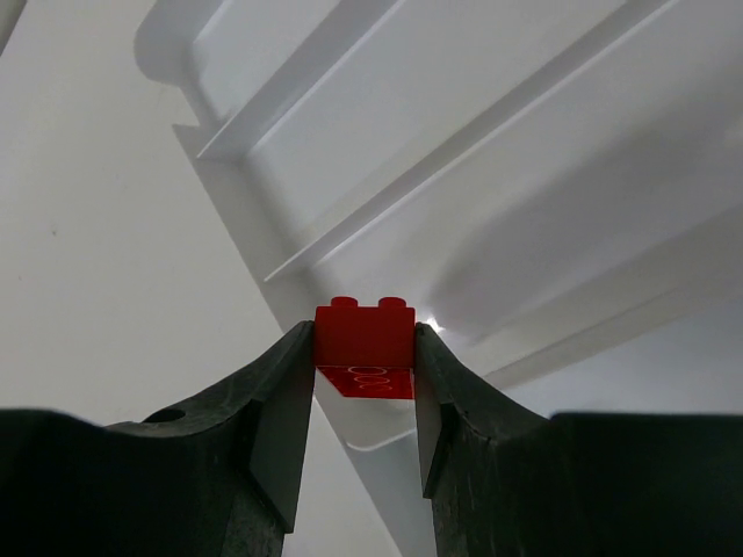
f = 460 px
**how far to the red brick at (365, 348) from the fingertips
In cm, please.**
Approx. 1.0 centimetres

